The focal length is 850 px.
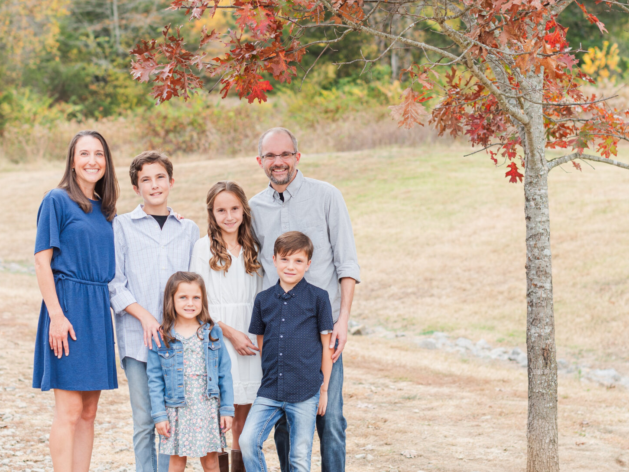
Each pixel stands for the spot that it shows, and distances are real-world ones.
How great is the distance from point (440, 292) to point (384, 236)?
2.64m

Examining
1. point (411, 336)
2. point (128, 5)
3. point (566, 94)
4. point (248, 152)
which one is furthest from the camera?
point (128, 5)

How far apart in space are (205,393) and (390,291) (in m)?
8.36

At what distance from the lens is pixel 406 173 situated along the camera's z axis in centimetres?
1747

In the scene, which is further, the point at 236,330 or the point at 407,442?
the point at 407,442

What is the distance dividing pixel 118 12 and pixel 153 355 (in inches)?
1232

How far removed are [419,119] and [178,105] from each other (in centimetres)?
2017

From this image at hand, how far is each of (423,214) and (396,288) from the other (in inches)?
122

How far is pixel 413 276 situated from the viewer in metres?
12.5

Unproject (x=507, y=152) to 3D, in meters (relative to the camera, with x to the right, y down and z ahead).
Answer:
(1.18, -0.51, 5.18)

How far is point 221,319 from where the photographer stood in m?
4.06

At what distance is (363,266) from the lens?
13.3 m

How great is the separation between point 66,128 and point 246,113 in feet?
22.6

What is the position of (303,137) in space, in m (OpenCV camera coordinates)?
(-0.27, -2.53, 21.64)

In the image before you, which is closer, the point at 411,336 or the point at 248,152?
the point at 411,336

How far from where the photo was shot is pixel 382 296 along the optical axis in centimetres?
1199

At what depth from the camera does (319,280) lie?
4.12 m

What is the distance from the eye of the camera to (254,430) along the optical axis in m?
3.94

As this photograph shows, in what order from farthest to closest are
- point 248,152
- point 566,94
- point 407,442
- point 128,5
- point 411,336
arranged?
point 128,5 → point 248,152 → point 411,336 → point 407,442 → point 566,94

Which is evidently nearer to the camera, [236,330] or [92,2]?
[236,330]

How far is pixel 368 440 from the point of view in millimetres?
6126

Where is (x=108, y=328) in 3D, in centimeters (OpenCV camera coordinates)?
(-97, 43, 403)

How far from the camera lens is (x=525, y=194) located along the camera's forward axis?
4.42m
